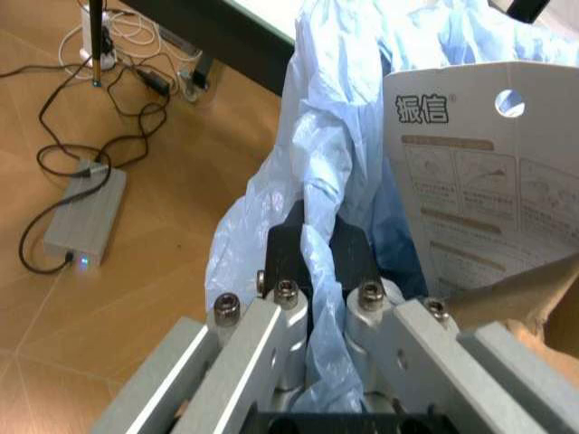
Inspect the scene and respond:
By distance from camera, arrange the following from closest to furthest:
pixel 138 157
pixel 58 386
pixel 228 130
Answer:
1. pixel 58 386
2. pixel 138 157
3. pixel 228 130

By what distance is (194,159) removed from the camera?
115.8cm

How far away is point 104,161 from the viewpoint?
981mm

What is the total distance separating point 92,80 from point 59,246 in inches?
23.76

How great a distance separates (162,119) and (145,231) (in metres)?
0.423

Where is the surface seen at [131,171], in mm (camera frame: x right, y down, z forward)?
(-542, -124, 1010)

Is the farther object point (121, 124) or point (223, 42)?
point (121, 124)

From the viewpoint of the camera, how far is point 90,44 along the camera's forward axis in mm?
1144

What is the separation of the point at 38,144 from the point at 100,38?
1.172ft

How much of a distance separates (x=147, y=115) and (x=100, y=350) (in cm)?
71.4

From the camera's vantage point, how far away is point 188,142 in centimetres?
118.8

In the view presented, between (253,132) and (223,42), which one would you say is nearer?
(223,42)

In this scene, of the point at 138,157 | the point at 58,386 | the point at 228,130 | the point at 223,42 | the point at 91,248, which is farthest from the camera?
the point at 228,130

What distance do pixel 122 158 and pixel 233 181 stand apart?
40.3cm

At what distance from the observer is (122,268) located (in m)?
0.845

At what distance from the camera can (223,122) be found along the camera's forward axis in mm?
1342

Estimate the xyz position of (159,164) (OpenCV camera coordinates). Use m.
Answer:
(-0.473, -0.152, 1.077)

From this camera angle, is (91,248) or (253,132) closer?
(91,248)

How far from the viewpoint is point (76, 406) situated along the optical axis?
2.155 feet

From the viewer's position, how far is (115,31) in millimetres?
1315

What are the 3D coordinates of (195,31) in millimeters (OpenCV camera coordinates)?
(-77, -119, 244)

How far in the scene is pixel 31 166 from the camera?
0.868 m

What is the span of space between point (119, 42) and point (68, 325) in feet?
3.250
